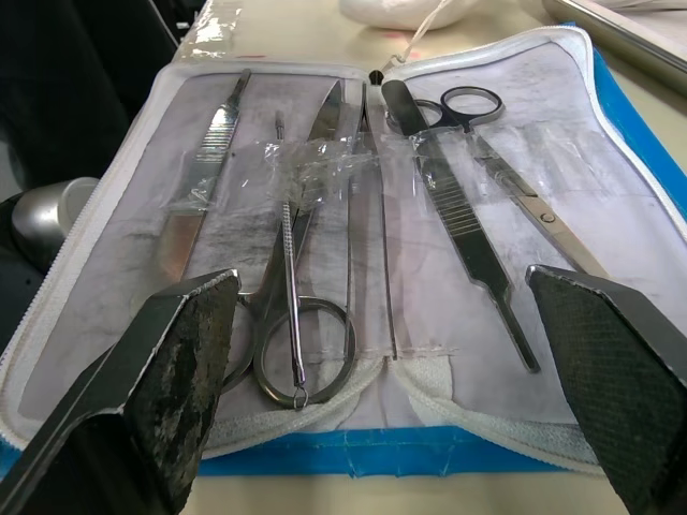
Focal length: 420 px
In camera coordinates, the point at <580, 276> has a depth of 0.084 meters.
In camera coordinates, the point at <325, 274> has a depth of 0.112 meters.
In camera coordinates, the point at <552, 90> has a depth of 0.165 meters.
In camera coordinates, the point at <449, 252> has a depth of 0.116 meters.
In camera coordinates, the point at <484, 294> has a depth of 0.106 meters.
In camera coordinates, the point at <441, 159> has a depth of 0.140 meters.
